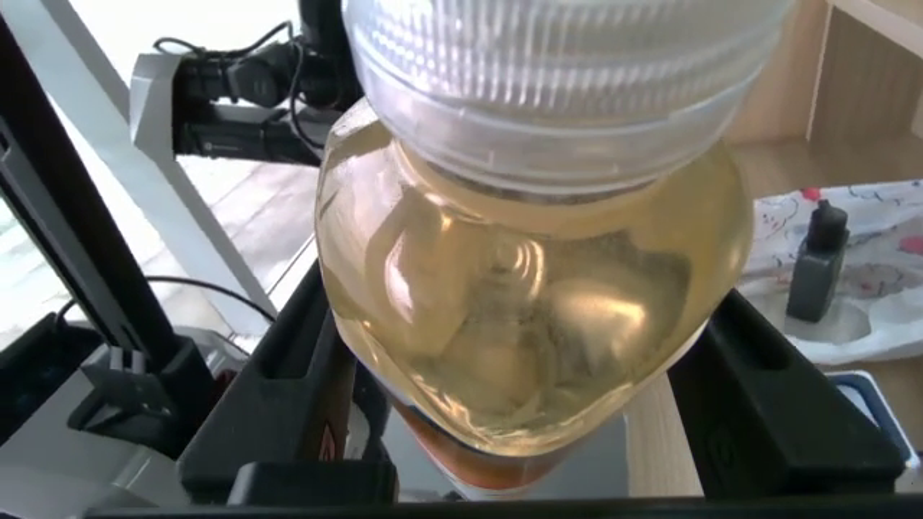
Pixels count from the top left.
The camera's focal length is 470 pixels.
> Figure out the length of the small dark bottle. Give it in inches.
about 5.1 inches
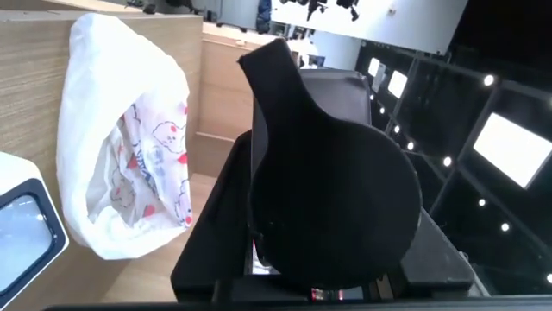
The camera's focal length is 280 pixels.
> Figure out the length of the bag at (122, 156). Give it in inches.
about 12.4 inches
